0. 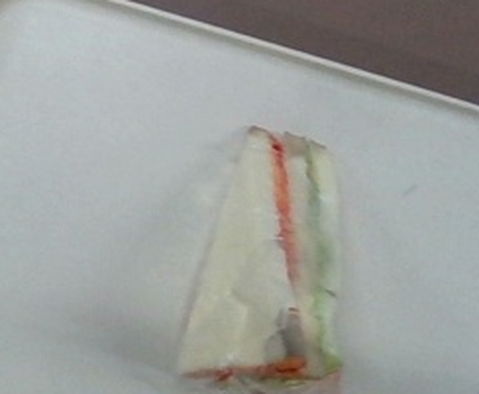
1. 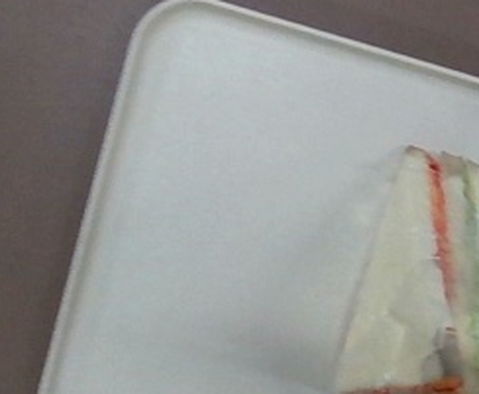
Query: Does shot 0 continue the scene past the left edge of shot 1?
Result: no
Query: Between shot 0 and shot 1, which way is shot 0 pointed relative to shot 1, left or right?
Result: right
